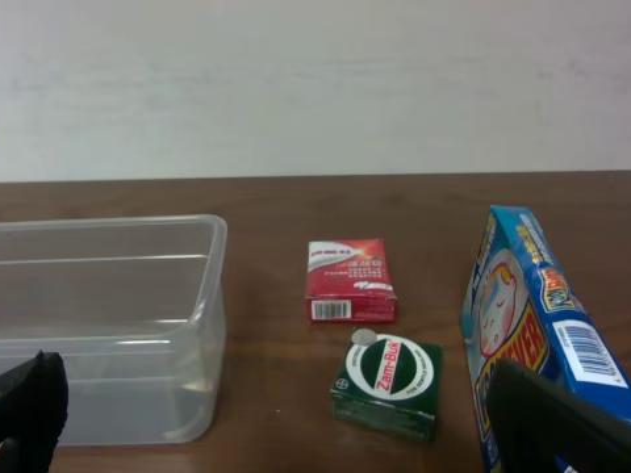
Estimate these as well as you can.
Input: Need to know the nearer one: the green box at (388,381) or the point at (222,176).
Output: green box at (388,381)
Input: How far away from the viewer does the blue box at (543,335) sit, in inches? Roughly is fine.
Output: 8
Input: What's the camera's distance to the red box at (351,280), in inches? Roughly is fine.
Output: 14
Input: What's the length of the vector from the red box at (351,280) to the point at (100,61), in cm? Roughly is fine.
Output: 45
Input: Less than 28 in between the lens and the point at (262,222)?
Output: Yes
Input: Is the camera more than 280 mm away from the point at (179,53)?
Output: Yes
